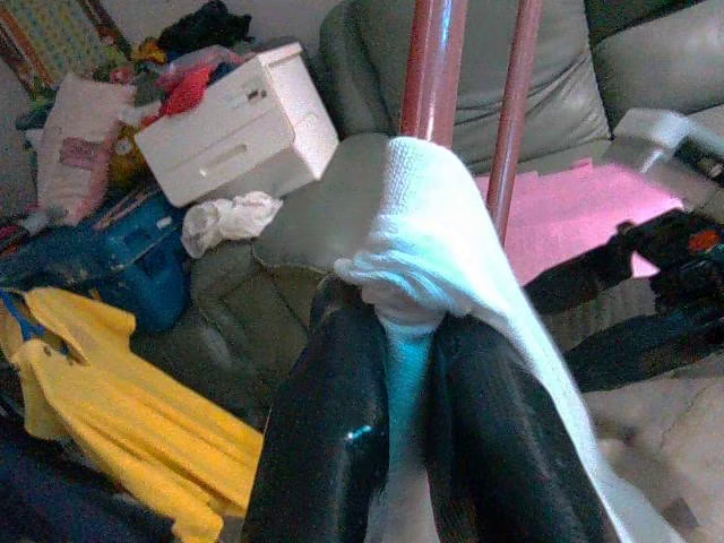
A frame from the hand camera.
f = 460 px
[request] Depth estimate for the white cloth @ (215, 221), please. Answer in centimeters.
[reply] 101.9
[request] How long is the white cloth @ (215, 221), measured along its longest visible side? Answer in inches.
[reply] 9.7
